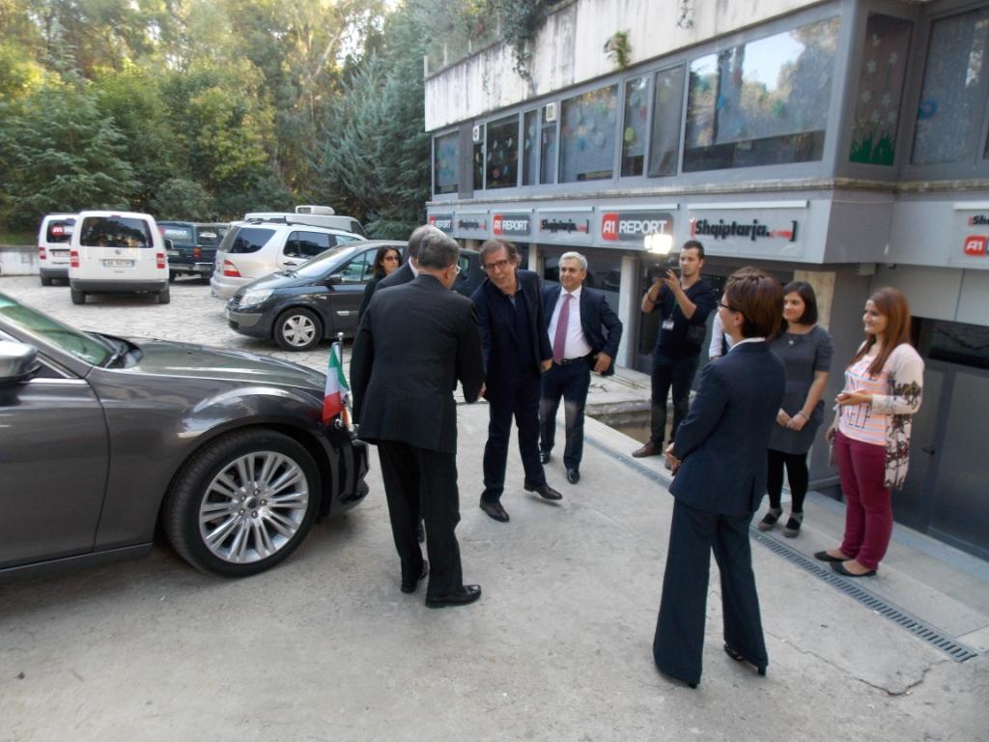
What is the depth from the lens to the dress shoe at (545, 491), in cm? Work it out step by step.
Edges: (526, 483), (561, 500)
True size across the view ≈ 27.0 cm
Size in pixels = √((561 - 526)² + (500 - 483)²) = 39 px
Focal length ≈ 660 px
Depth = focal length × true size / size in pixels = 660 × 27.0 / 39 = 456.9 cm
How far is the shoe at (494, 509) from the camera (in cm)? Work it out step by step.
Edges: (480, 497), (509, 521)
True size across the view ≈ 24.0 cm
Size in pixels = √((509 - 480)² + (521 - 497)²) = 38 px
Depth = focal length × true size / size in pixels = 660 × 24.0 / 38 = 416.8 cm
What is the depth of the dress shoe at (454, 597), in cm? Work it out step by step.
Edges: (425, 604), (481, 590)
True size across the view ≈ 28.1 cm
Size in pixels = √((481 - 425)² + (604 - 590)²) = 58 px
Depth = focal length × true size / size in pixels = 660 × 28.1 / 58 = 319.8 cm
